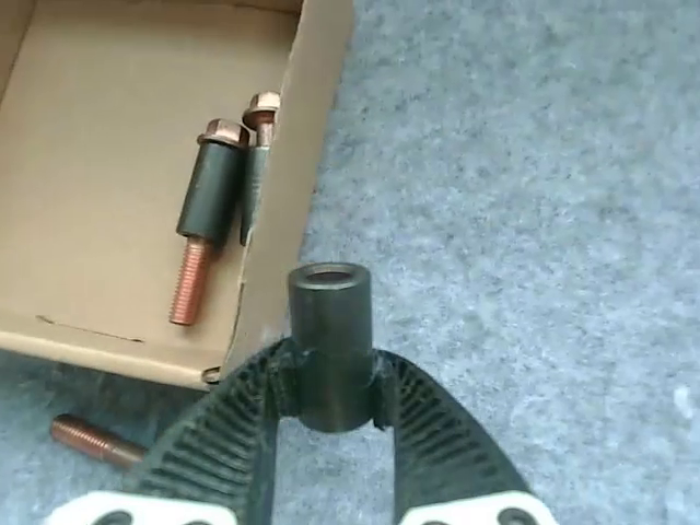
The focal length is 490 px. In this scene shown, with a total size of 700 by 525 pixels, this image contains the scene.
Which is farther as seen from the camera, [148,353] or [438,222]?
[438,222]

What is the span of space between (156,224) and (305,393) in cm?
11.8

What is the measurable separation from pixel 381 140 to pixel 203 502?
142 mm

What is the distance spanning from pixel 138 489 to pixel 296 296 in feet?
0.140

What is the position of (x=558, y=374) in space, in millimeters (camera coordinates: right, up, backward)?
(63, -36, -160)

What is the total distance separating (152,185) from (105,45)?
7.0cm

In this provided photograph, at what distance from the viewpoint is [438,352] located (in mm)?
167

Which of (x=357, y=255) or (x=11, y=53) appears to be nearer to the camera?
(x=357, y=255)

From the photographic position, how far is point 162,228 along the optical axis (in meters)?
0.192

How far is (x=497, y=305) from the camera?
0.549 ft

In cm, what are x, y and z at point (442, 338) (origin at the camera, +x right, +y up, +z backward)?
(2.7, -2.6, -16.8)

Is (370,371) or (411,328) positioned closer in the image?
(370,371)

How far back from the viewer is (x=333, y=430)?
11.0cm

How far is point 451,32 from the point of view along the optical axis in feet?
0.624

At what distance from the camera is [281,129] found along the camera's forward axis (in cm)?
14.3

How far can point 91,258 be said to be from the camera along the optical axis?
0.639 ft

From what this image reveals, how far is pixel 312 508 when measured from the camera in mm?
165
